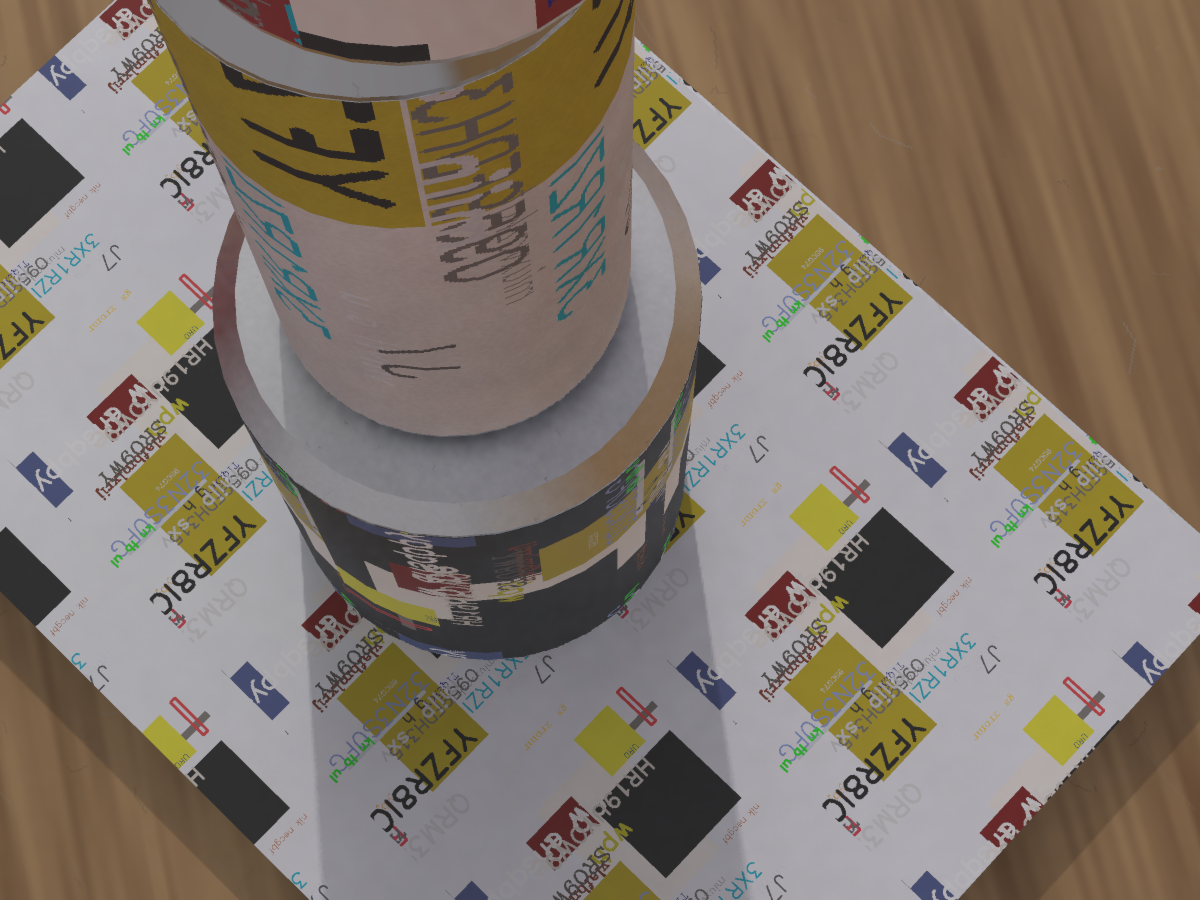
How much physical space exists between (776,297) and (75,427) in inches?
5.42

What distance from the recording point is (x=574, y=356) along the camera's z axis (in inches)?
14.13

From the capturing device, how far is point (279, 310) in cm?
35.2

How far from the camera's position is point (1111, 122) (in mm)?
516

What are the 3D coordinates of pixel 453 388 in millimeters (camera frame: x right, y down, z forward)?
(-20, -8, 348)

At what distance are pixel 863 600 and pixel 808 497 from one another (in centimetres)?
2.2

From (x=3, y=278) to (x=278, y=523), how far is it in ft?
0.243

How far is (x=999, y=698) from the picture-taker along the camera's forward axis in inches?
18.76

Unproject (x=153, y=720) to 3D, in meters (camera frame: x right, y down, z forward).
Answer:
(-0.083, 0.050, 0.476)

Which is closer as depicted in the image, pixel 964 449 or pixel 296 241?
pixel 296 241

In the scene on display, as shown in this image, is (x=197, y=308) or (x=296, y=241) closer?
(x=296, y=241)

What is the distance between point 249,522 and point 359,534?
10.1 centimetres

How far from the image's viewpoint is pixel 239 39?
0.250m

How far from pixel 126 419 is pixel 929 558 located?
0.156 meters

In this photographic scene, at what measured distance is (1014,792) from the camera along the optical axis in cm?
47.2

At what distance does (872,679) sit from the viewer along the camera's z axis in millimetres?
477

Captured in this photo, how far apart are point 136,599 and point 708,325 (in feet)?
0.398

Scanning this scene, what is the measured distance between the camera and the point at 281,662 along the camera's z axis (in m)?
0.479

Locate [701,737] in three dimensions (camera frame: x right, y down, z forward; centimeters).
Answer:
(1.9, 5.3, 47.5)

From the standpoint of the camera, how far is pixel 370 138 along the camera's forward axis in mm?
260
